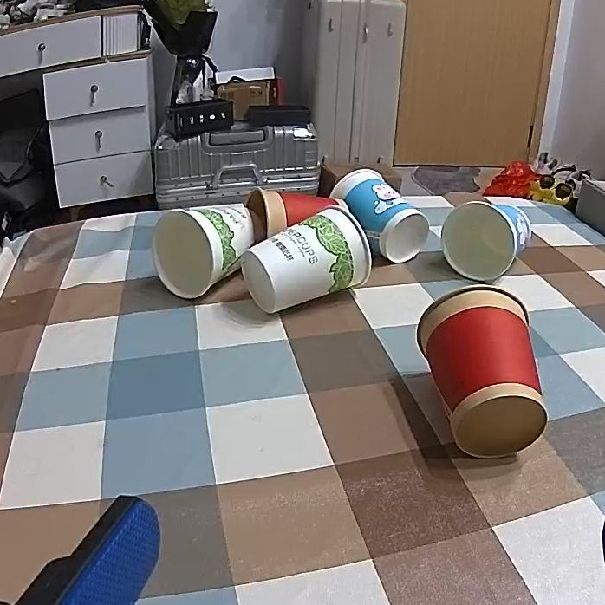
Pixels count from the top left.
**Question:** Would the red paper cup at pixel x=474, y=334 need to be nudged right or left to be horizontally centred in the image?
**Answer:** Left.

**Question:** Is the red paper cup broader than 10 centimeters? Reply YES or NO.
**Answer:** NO.

